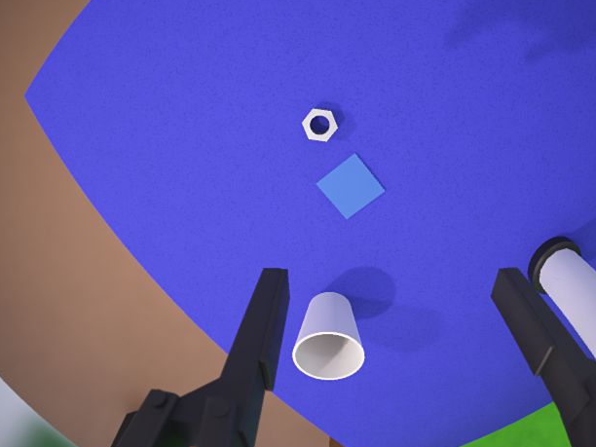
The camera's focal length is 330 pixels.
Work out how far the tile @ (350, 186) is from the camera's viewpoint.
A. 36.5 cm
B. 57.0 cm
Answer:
A.
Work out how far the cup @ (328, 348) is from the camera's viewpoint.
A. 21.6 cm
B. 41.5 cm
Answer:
B.
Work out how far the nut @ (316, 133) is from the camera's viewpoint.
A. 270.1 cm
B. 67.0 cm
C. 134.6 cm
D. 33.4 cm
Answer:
D.
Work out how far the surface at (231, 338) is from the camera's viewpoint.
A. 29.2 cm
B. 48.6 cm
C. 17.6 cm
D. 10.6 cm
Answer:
B.
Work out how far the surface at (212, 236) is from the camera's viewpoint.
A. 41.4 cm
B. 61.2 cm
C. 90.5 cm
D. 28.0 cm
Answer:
A.
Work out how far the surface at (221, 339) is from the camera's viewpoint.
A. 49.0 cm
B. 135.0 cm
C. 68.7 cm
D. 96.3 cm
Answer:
A.
